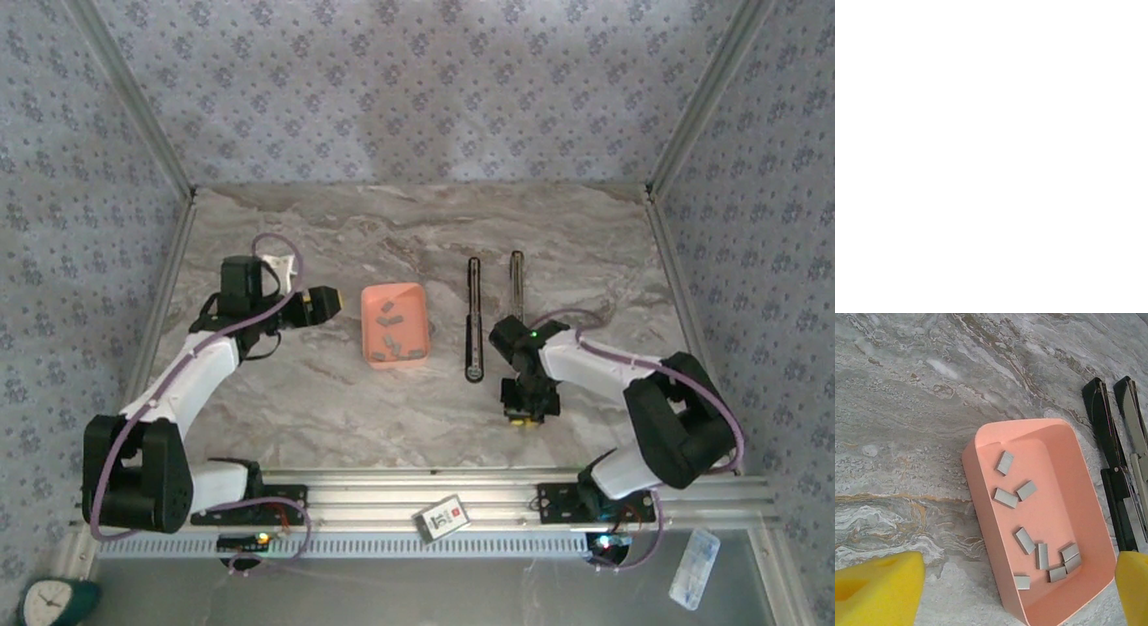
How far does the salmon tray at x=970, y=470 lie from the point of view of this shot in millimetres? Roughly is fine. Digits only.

229

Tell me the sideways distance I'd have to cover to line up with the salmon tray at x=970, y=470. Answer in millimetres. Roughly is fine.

43 left

